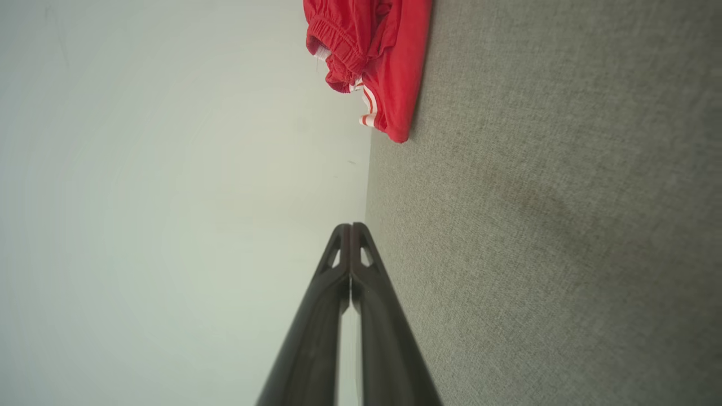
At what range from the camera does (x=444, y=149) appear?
0.171 meters

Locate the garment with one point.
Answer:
(375,62)

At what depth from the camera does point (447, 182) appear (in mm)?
165
